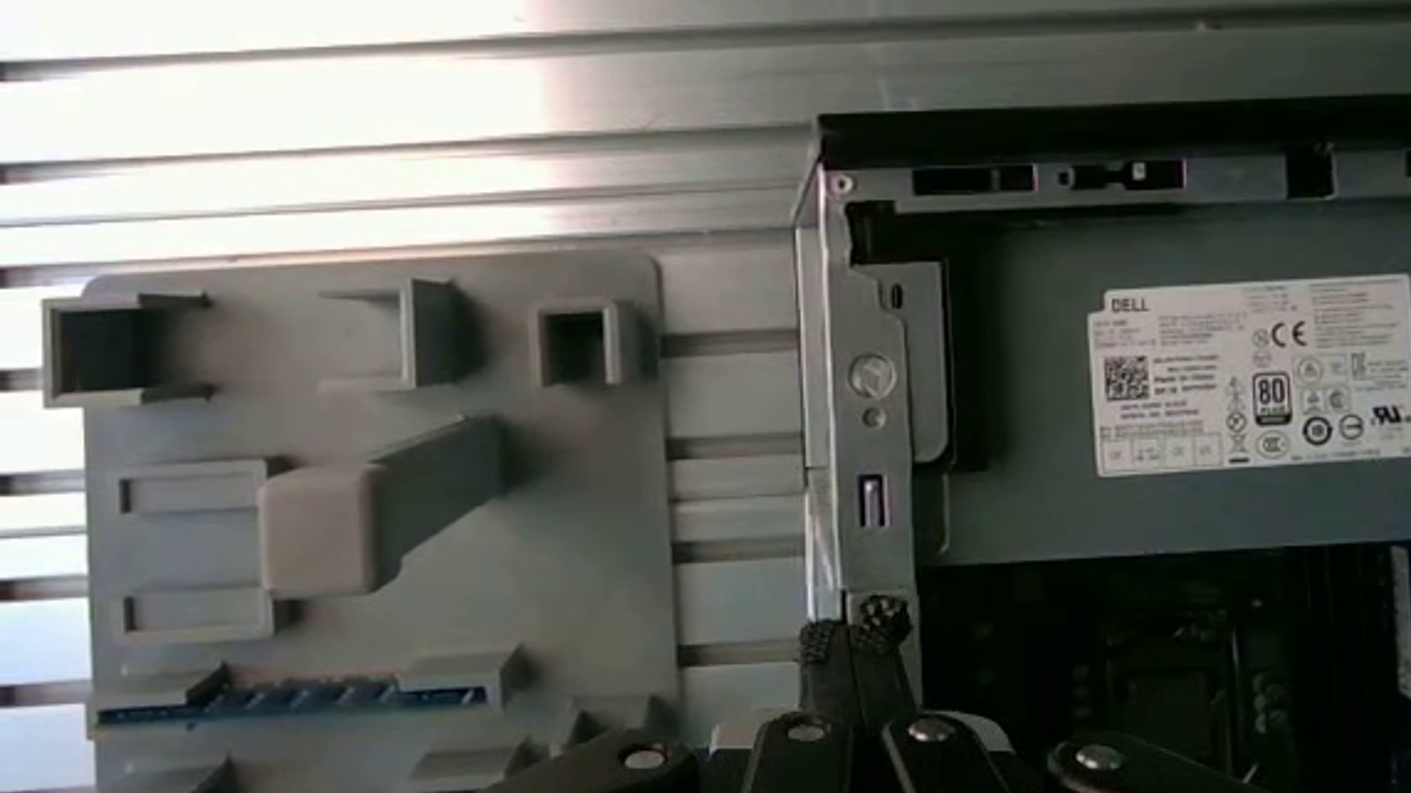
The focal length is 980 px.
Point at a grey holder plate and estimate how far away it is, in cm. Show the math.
Pixel: (581, 492)
Edge pixels: (90, 558), (667, 522)
Span in pixels = √((667 - 90)² + (558 - 522)²) = 578 px
Physical span ≈ 21.7 cm
Depth = focal length · physical span / span in pixels = 980 · 21.7 / 578 = 36.8 cm
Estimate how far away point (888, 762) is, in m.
0.113
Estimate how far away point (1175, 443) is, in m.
0.224
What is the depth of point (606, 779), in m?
0.103
